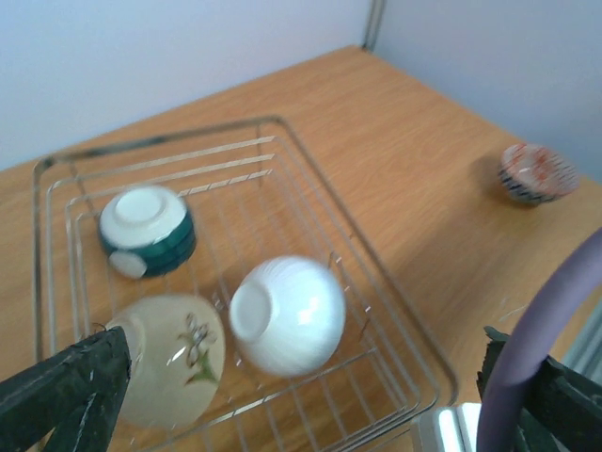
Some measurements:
camera distance: pixel (344, 427) less than pixel (601, 207)? (Y/N)
Y.

Which is at a greater distance from the camera, pixel (446, 136) or pixel (370, 428)?
pixel (446, 136)

Estimate depth: pixel (87, 420). (Unit: mm) Digits only.
81

Give me the range from the camera to pixel (343, 312). (Unit: mm) Digits only.
339

how far away is pixel (414, 312) from the camera in this shot
(Unit: mm) Digits only.
459

Pixel (414, 312) is how far from pixel (370, 428) (mm)? Digits only.
150

What is the Euclidean distance between pixel (344, 427) and pixel (87, 420) (mm)? Digits only.
345

